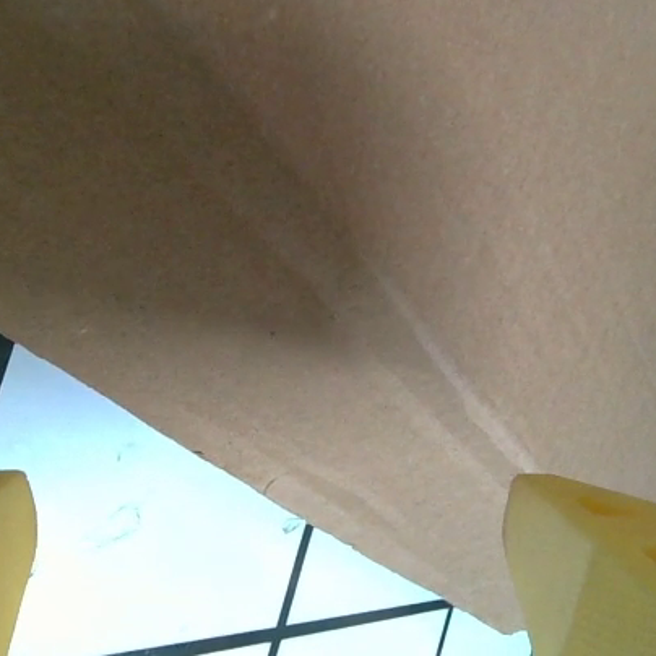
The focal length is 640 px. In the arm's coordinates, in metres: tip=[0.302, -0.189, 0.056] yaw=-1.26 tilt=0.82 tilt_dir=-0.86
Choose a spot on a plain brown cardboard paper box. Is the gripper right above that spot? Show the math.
Plain brown cardboard paper box: pixel (124, 151)
Spot straight below the gripper: (108, 417)
Offset right in the image ≈ -0.002 m
Offset up in the image ≈ 0.051 m
Image right, in the arm's axes = (cos(yaw), sin(yaw)) = (cos(-1.26), sin(-1.26)) = (0.306, -0.952)
Image up, in the arm's axes = (-sin(yaw), cos(yaw)) = (0.952, 0.306)
Move = offset right × image right + offset up × image up = -0.002 × (0.306, -0.952) + 0.051 × (0.952, 0.306) = (0.048, 0.018) m
Goal = tip + move = (0.302, -0.189) + (0.048, 0.018) = (0.350, -0.171) m
Distance to move = √(0.048² + 0.018²) = 0.051 m
Lined up (within 0.02 m)? 0.051 ≥ 0.02, so no
